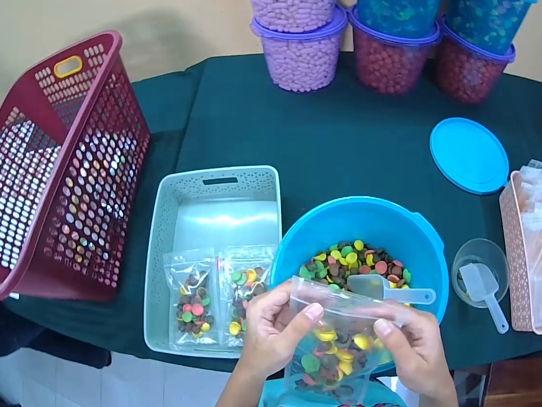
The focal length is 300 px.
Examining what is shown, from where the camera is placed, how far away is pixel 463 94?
22.95 inches

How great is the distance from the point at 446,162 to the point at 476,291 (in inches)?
10.85

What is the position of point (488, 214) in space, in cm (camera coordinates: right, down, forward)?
(44.4, 1.5, 48.7)

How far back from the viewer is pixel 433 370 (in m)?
0.19

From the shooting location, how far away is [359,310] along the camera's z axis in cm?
22.4

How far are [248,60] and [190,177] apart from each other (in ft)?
1.40

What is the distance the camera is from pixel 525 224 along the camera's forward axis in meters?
0.38

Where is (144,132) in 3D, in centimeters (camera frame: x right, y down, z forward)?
(-31.6, -17.9, 67.8)

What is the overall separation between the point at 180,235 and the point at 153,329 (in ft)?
0.65

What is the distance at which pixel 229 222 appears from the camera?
0.56 m

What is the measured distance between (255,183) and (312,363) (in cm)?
35.9

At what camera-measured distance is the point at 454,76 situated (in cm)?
56.6

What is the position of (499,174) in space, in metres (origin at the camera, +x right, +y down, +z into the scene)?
(0.496, -0.073, 0.505)

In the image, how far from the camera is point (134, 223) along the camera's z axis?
60.7 centimetres

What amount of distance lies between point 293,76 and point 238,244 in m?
0.40

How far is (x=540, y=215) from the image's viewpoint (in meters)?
0.38

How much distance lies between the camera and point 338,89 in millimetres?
677

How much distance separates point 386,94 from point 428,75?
0.436 ft
